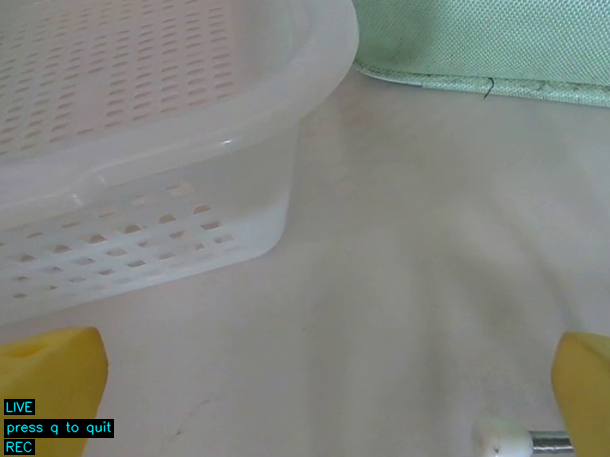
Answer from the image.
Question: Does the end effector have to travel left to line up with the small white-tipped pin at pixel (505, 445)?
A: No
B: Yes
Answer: A

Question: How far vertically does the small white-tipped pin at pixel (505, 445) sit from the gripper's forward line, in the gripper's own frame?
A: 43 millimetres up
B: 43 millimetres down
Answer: B

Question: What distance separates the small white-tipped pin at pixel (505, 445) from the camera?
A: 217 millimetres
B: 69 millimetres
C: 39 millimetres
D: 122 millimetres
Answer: D

